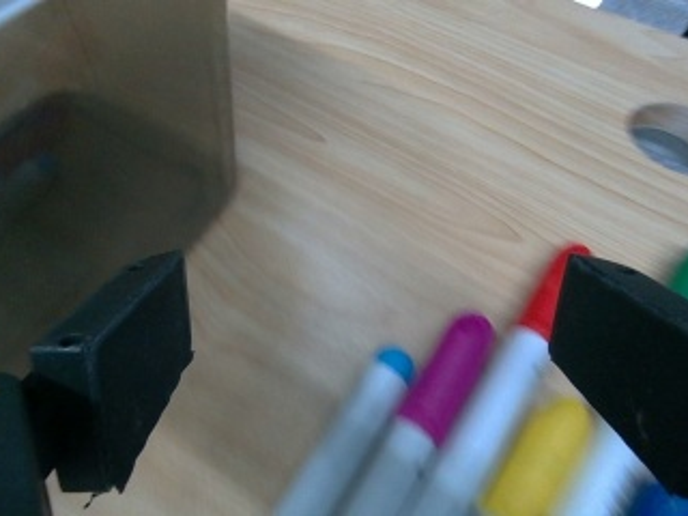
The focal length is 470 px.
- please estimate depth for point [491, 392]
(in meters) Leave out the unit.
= 0.149
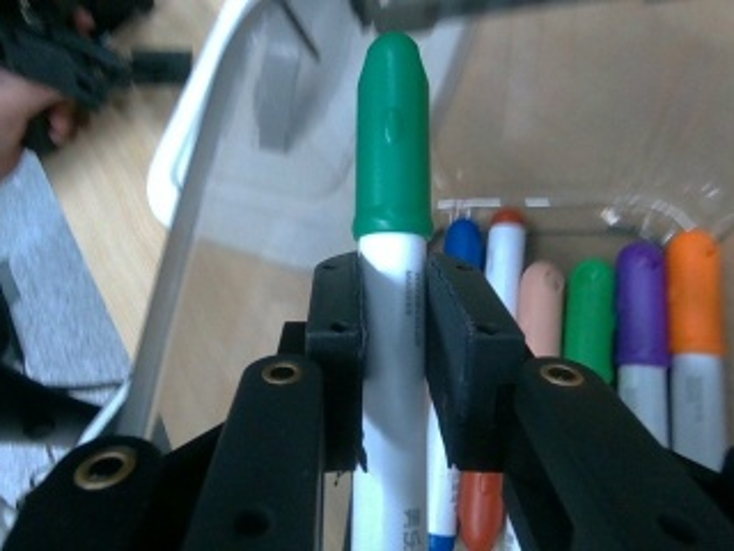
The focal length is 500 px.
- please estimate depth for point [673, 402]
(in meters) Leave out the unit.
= 0.178
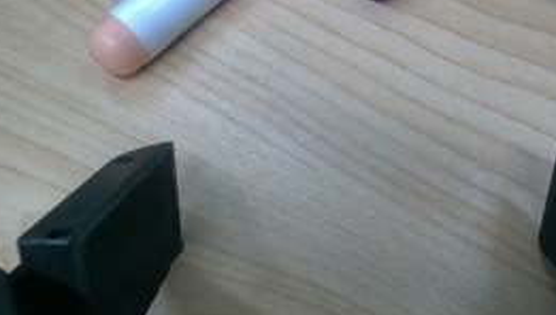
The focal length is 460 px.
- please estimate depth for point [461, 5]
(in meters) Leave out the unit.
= 0.129
